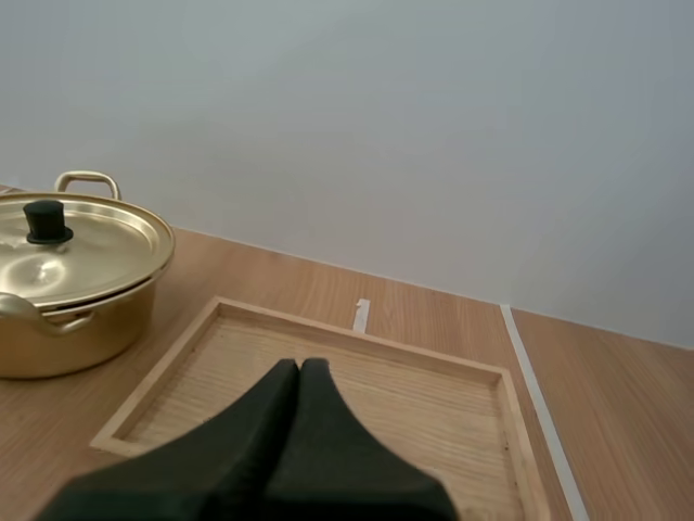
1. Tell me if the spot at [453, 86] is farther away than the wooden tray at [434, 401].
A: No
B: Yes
B
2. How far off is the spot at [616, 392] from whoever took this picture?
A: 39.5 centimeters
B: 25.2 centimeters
A
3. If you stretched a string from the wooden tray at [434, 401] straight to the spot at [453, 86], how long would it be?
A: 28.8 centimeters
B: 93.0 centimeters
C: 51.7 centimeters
A
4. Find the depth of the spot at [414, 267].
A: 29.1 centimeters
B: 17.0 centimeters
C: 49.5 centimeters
C
